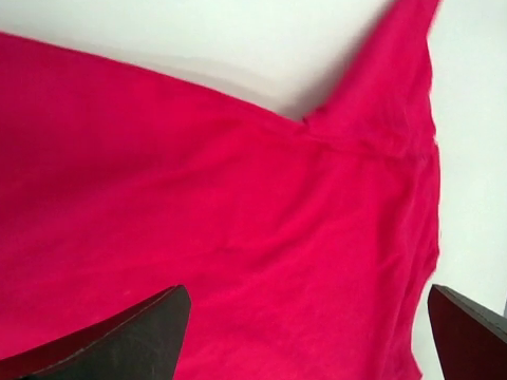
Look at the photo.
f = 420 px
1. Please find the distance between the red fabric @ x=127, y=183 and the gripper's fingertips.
Close to 12 cm.
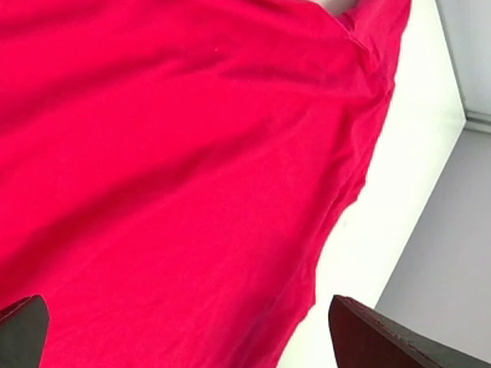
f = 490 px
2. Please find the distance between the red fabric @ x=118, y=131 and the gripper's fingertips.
Close to 18 cm.
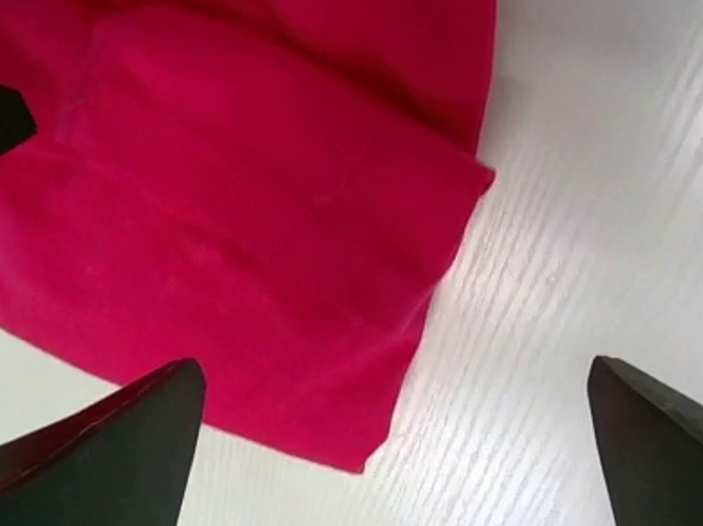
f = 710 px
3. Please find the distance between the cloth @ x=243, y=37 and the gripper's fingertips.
Close to 13 cm.
